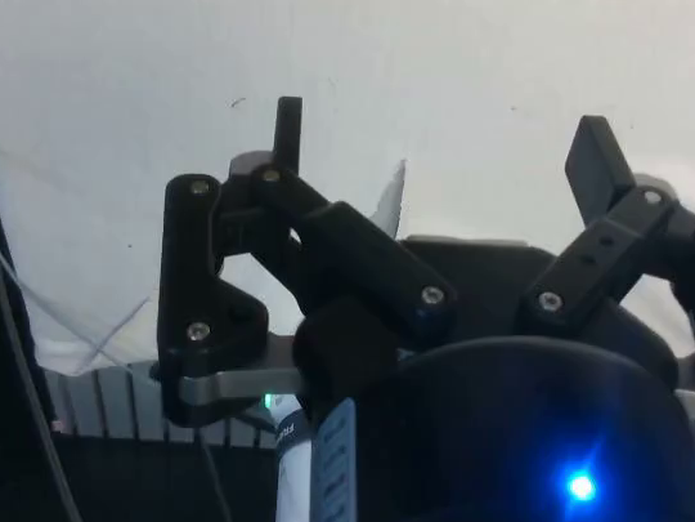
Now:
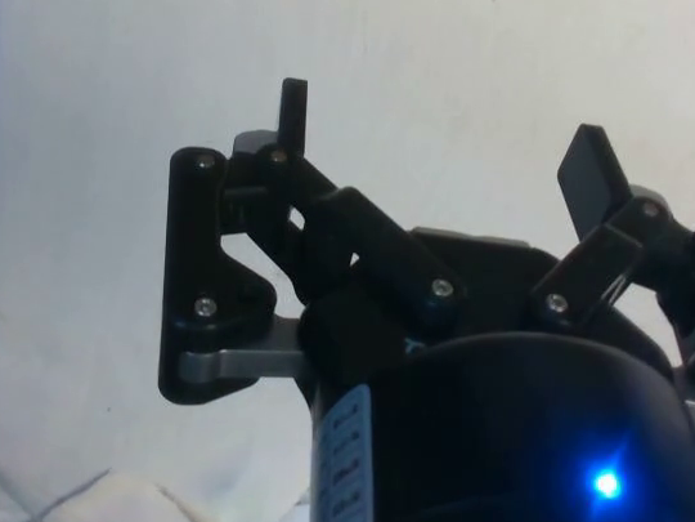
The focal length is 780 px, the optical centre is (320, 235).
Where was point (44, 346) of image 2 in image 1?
[56, 198]
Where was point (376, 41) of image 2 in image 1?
out of view
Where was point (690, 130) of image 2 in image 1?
out of view
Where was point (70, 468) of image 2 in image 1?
[114, 302]
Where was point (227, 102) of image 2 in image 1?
out of view
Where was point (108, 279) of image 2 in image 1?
[87, 130]
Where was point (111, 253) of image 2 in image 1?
[81, 106]
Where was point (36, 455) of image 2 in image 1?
[83, 294]
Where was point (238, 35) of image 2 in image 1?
out of view
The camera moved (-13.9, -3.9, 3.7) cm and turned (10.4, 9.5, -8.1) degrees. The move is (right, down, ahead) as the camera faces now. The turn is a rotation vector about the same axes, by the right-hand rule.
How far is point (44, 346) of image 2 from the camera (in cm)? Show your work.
In image 1: (56, 198)
Lens distortion: small
With the camera's turn undone = (56, 198) rotated by (-10.4, -9.5, 8.1) degrees = (-101, 293)
Disparity in x = -101 - 44 = -145 px
Pixels from centre = -101 - 320 = -421 px
Depth = (focal length * move right - pixels from centre * move ahead) / disparity = (780 * (-13.9) - (-421) * 3.7) / (-145) = (-10842 - (-1557.7)) / (-145) = -9284.3 / (-145) = 64.0 cm
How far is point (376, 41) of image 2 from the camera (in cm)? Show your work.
In image 1: out of view, so can't triangulate
Estimated depth ~ 49.2 cm
